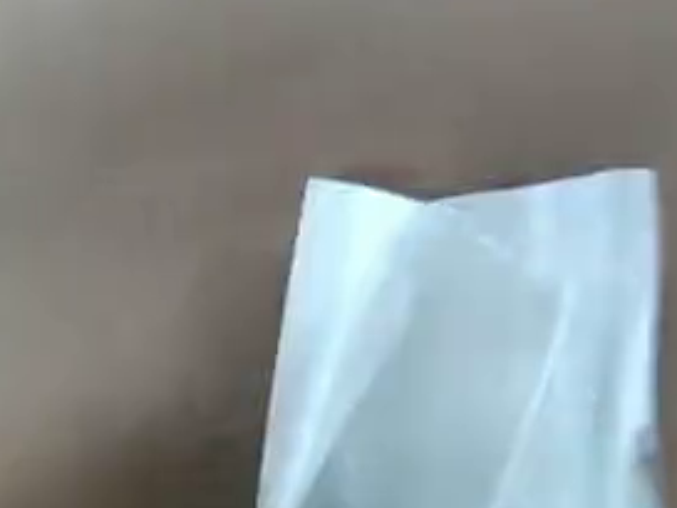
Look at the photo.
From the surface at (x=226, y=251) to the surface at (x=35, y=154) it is 38 mm.
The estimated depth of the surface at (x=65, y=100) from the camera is 167 mm.
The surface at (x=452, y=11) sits 169 mm from the camera.
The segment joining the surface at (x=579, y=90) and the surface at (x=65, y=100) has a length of 91 mm.
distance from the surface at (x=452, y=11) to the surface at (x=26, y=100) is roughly 76 mm
